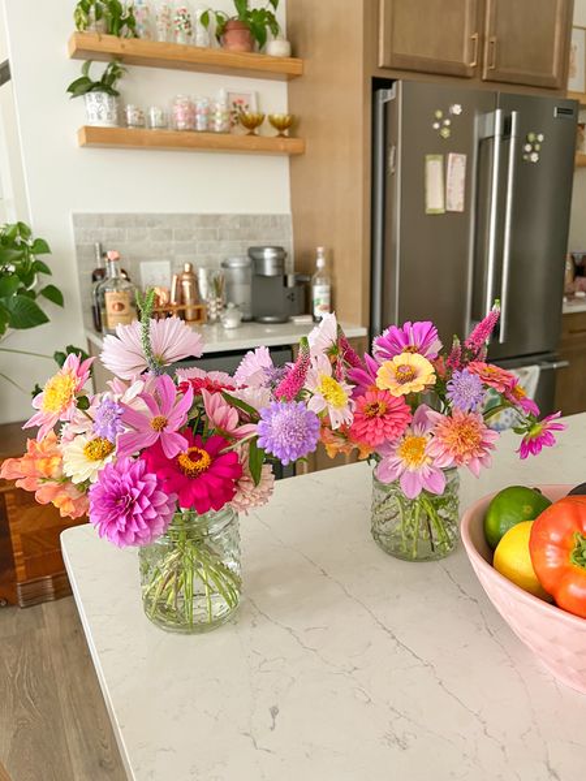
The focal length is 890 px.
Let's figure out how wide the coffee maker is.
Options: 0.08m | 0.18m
0.18m
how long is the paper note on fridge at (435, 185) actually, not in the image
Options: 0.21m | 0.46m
0.21m
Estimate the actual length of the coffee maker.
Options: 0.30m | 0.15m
0.30m
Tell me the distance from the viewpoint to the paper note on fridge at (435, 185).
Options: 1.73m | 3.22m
3.22m
